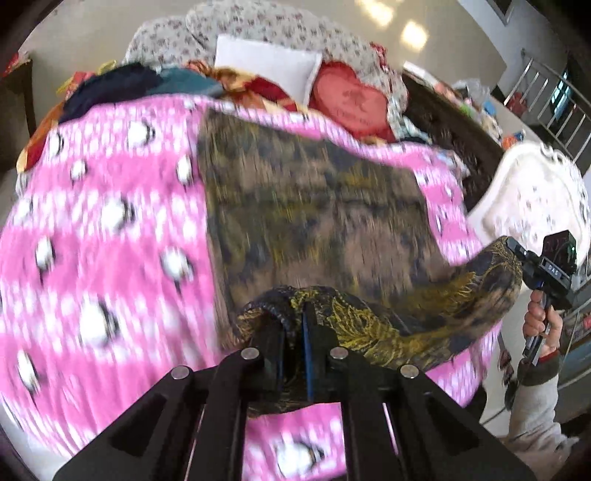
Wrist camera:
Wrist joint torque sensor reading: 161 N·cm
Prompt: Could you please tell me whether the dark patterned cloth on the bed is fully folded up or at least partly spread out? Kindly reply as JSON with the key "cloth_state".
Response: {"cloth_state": "partly spread out"}

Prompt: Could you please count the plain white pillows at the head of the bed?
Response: There is one plain white pillow at the head of the bed.

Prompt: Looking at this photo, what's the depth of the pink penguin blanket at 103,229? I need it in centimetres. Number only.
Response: 20

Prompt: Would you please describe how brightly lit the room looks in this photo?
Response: The room looks well lit, with bright patches of light on the wall at the top.

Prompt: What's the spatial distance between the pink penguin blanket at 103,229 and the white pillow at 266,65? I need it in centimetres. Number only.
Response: 75

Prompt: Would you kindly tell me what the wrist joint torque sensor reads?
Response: It reads 161 N·cm.

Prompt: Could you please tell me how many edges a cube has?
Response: A cube has twelve edges.

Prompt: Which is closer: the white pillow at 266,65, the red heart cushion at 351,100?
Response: white pillow

